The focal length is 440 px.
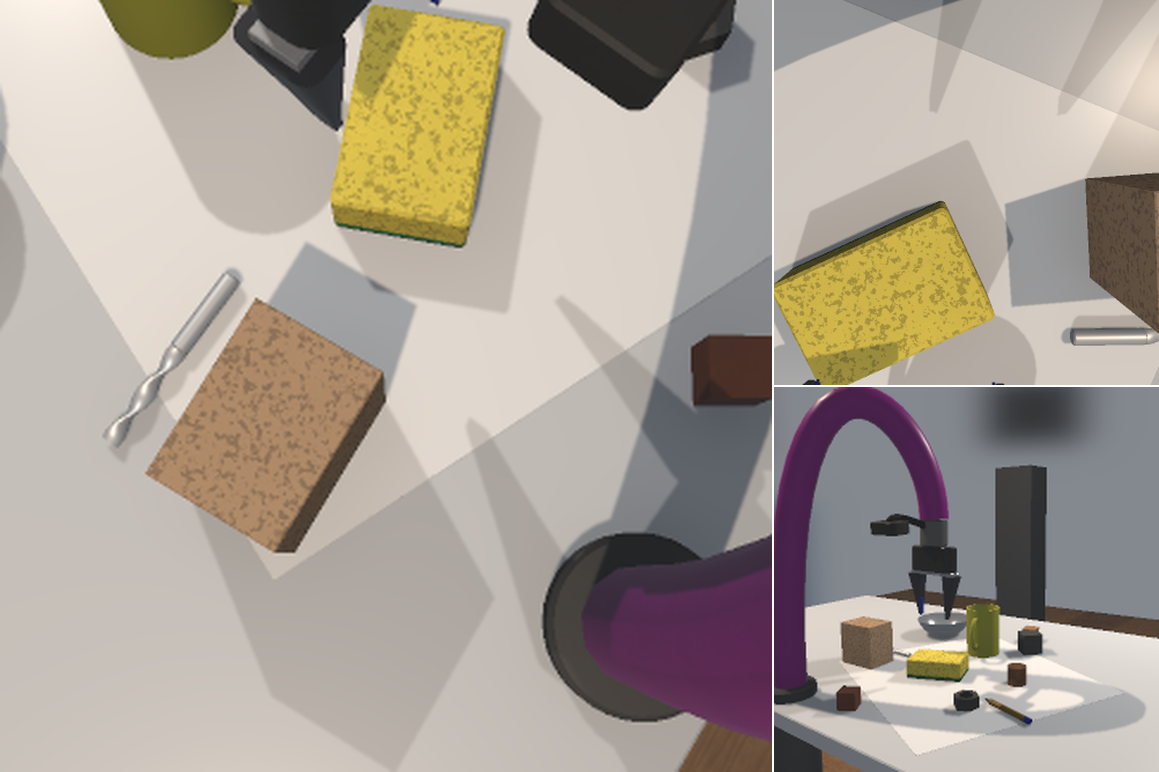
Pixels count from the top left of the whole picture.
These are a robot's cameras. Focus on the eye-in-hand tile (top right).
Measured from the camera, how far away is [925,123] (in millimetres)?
276

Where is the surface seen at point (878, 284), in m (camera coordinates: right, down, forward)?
(-0.050, 0.052, 0.245)

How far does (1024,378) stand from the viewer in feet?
0.974

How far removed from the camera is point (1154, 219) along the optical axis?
20.0cm

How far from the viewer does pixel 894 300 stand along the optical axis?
0.809 feet

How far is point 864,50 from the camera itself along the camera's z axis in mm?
268

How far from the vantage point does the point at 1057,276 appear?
0.958 feet

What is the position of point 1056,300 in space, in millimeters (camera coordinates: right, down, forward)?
(59, 71, 293)

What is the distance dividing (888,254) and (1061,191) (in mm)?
119

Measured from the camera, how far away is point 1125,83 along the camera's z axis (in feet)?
0.930

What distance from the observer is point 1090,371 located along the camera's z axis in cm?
30.0

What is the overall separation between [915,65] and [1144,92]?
14.6 centimetres
